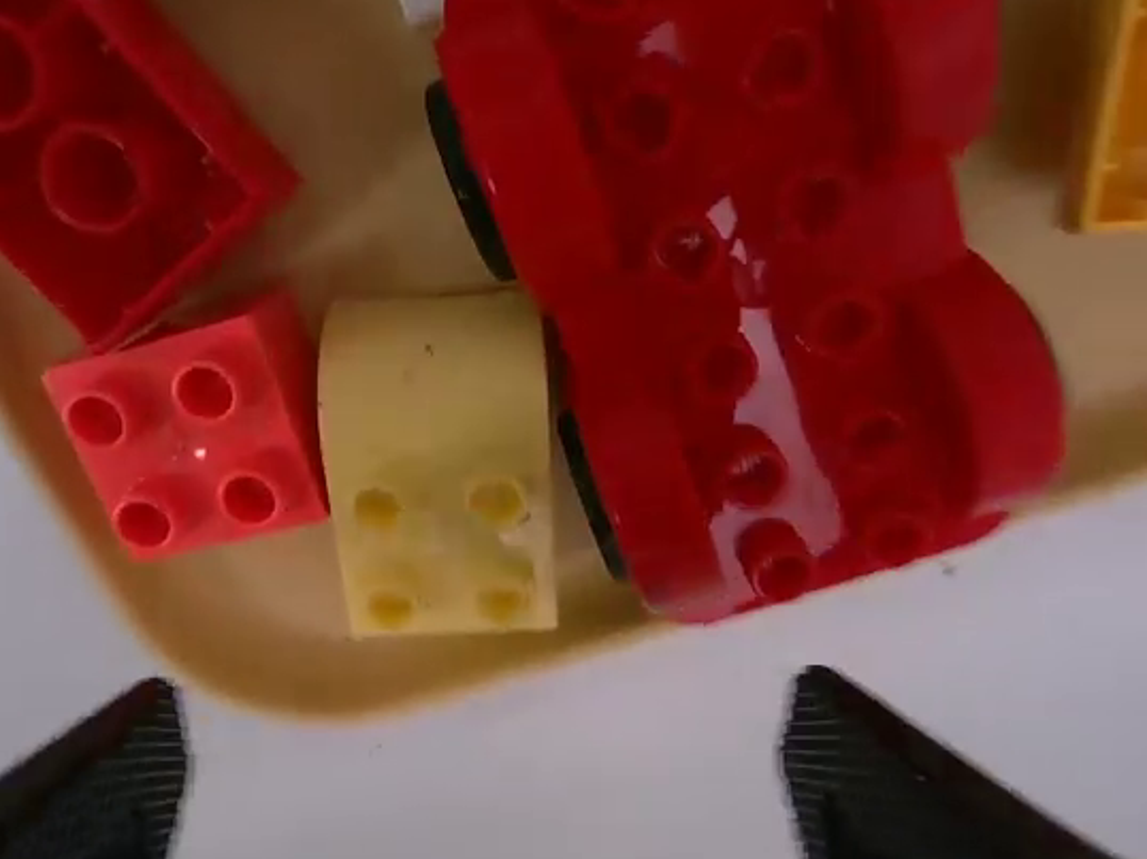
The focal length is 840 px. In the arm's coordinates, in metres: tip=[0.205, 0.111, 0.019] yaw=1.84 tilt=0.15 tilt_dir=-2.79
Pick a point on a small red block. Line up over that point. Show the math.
Small red block: pixel (190, 425)
Spot straight below the gripper: (489, 576)
Offset right in the image ~ -0.044 m
Offset up in the image ~ 0.024 m
Image right, in the arm's axes = (cos(yaw), sin(yaw)) = (cos(1.84), sin(1.84)) = (-0.266, 0.964)
Image up, in the arm's axes = (-sin(yaw), cos(yaw)) = (-0.964, -0.266)
Move = offset right * image right + offset up * image up = -0.044 * (-0.266, 0.964) + 0.024 * (-0.964, -0.266) = (-0.011, -0.049) m
Target = tip + move = (0.205, 0.111) + (-0.011, -0.049) = (0.194, 0.062) m
Distance to move = sqrt((-0.011)**2 + (-0.049)**2) = 0.050 m
Lined up before moving (within 0.02 m)? 0.050 >= 0.02, so no
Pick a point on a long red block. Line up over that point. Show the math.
Long red block: pixel (41, 101)
Spot straight below the gripper: (489, 576)
Offset right in the image ~ -0.056 m
Offset up in the image ~ 0.068 m
Image right, in the arm's axes = (cos(yaw), sin(yaw)) = (cos(1.84), sin(1.84)) = (-0.266, 0.964)
Image up, in the arm's axes = (-sin(yaw), cos(yaw)) = (-0.964, -0.266)
Move = offset right * image right + offset up * image up = -0.056 * (-0.266, 0.964) + 0.068 * (-0.964, -0.266) = (-0.051, -0.072) m
Target = tip + move = (0.205, 0.111) + (-0.051, -0.072) = (0.154, 0.039) m
Distance to move = sqrt((-0.051)**2 + (-0.072)**2) = 0.088 m
Lined up before moving (within 0.02 m)? 0.088 >= 0.02, so no
